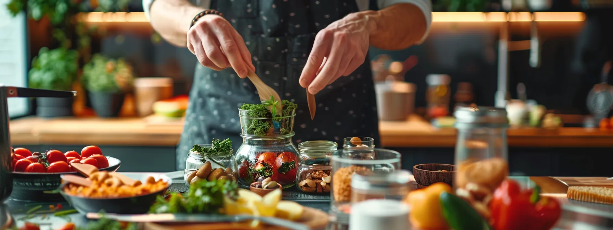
Find which of the jar of cherry tomatoes at (267,159) and the black bowl at (116,203) lies farther from the camera. The jar of cherry tomatoes.
Camera distance of the jar of nuts at (315,166)? Round it. 1.4 m.
What's the depth to the point at (259,21)? Round it. 1.8 m.
distance camera the bowl of cherry tomatoes at (50,170)
Round it. 1.3 m.
How far is the glass canister at (480,154) from where the picture was taken? Round it. 1.1 m.
Guess how far the point at (301,20) is from the lens. Round it. 1.8 m.
distance from camera to the point at (480,162)? Round it. 1.1 m.
